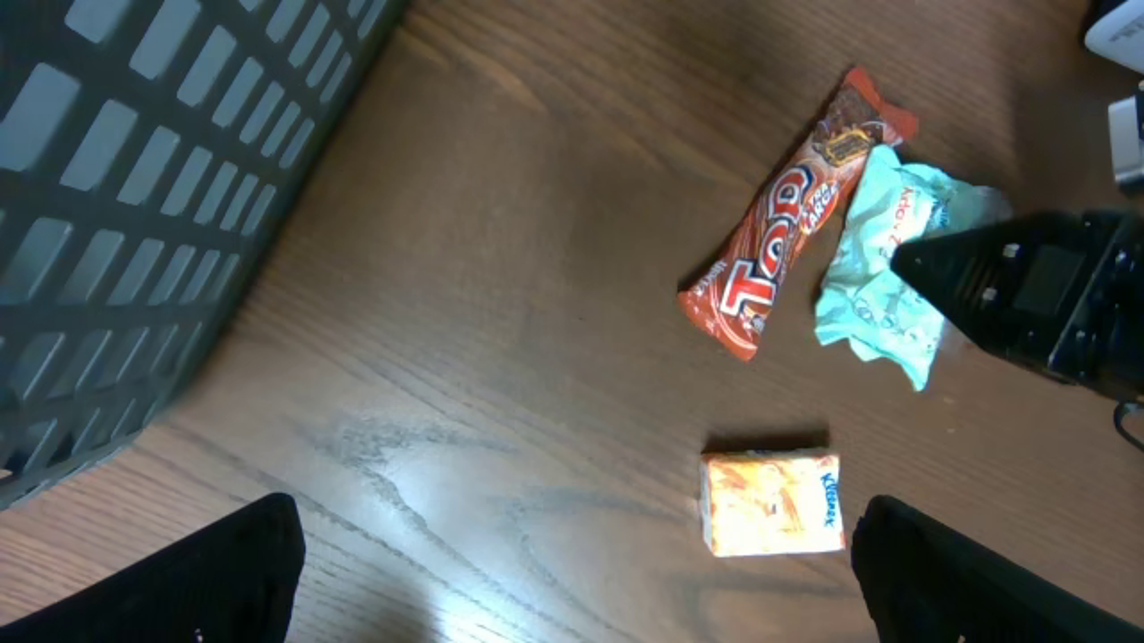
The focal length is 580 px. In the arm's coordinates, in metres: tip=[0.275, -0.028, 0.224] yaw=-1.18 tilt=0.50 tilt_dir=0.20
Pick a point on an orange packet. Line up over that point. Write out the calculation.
Orange packet: at (728, 300)
Where the gripper would land: (532, 397)
Offset right in the image ~ 0.104 m
Offset up in the image ~ 0.053 m
Image right, in the arm's axes = (cos(yaw), sin(yaw)) = (cos(-1.18), sin(-1.18)) = (0.381, -0.925)
Image up, in the arm's axes = (-sin(yaw), cos(yaw)) = (0.925, 0.381)
Move = offset right * image right + offset up * image up = 0.104 * (0.381, -0.925) + 0.053 * (0.925, 0.381) = (0.089, -0.076) m
Goal = tip + move = (0.275, -0.028) + (0.089, -0.076) = (0.364, -0.104) m
Distance to move = sqrt(0.089**2 + (-0.076)**2) = 0.117 m
Lined up before the move (within 0.02 m)? 0.117 >= 0.02, so no
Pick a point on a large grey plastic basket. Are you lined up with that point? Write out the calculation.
Large grey plastic basket: at (172, 97)
Where the gripper would land: (532, 397)
Offset right in the image ~ -0.115 m
Offset up in the image ~ 0.105 m
Image right, in the arm's axes = (cos(yaw), sin(yaw)) = (cos(-1.18), sin(-1.18)) = (0.381, -0.925)
Image up, in the arm's axes = (-sin(yaw), cos(yaw)) = (0.925, 0.381)
Move = offset right * image right + offset up * image up = -0.115 * (0.381, -0.925) + 0.105 * (0.925, 0.381) = (0.053, 0.146) m
Goal = tip + move = (0.275, -0.028) + (0.053, 0.146) = (0.328, 0.118) m
Distance to move = sqrt(0.053**2 + 0.146**2) = 0.155 m
Lined up (within 0.02 m)? 0.155 >= 0.02, so no
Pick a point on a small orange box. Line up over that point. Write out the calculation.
Small orange box: at (773, 508)
Where the gripper would land: (532, 397)
Offset right in the image ~ 0.127 m
Offset up in the image ~ -0.057 m
Image right, in the arm's axes = (cos(yaw), sin(yaw)) = (cos(-1.18), sin(-1.18)) = (0.381, -0.925)
Image up, in the arm's axes = (-sin(yaw), cos(yaw)) = (0.925, 0.381)
Move = offset right * image right + offset up * image up = 0.127 * (0.381, -0.925) + (-0.057) * (0.925, 0.381) = (-0.004, -0.139) m
Goal = tip + move = (0.275, -0.028) + (-0.004, -0.139) = (0.271, -0.167) m
Distance to move = sqrt((-0.004)**2 + (-0.139)**2) = 0.139 m
Lined up before the move (within 0.02 m)? 0.139 >= 0.02, so no
